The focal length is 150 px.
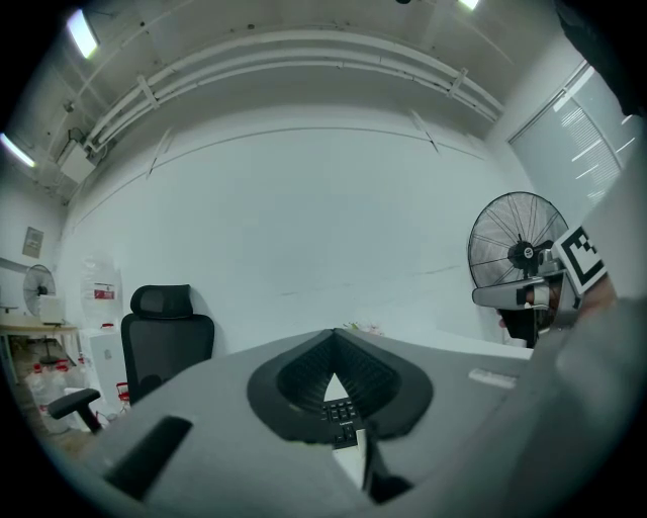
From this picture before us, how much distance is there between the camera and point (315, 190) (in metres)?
0.768

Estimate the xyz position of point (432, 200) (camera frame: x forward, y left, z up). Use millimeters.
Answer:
(826, -679, 358)

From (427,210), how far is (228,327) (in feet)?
4.051

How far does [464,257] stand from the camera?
764mm

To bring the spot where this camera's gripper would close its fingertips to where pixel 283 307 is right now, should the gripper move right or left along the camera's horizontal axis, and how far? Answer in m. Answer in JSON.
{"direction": "left", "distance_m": 0.193}

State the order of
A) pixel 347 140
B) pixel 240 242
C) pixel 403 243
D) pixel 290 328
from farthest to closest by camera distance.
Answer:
pixel 347 140, pixel 403 243, pixel 240 242, pixel 290 328

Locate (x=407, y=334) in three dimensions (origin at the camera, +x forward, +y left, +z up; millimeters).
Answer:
(645, -400, -379)

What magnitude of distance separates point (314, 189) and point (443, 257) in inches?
32.12

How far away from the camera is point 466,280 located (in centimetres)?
73.3

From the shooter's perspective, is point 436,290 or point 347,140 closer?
point 436,290

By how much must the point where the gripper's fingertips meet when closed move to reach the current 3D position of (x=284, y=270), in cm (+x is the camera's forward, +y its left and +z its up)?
(56.0, 19.3, -0.9)

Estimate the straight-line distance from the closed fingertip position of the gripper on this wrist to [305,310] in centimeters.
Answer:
56.8

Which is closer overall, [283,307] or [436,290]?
[283,307]

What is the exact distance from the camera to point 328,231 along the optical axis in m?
0.724

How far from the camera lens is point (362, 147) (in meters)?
0.871

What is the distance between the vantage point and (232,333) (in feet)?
1.936

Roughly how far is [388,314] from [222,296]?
30.72 inches

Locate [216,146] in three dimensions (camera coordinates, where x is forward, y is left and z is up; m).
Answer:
(0.805, 0.776, 0.790)

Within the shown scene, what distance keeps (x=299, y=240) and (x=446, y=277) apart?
825 millimetres

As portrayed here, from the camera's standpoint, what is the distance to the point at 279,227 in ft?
2.332

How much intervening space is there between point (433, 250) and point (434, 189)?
1.464 feet

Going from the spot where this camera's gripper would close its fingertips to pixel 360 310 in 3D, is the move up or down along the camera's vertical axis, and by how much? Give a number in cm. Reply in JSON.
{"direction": "down", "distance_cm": 18.7}

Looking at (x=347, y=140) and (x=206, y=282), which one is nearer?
(x=206, y=282)

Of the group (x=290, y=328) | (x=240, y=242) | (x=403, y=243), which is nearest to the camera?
(x=290, y=328)

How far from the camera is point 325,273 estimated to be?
680 mm

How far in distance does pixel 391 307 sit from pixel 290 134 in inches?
47.99

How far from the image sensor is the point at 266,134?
33.33 inches
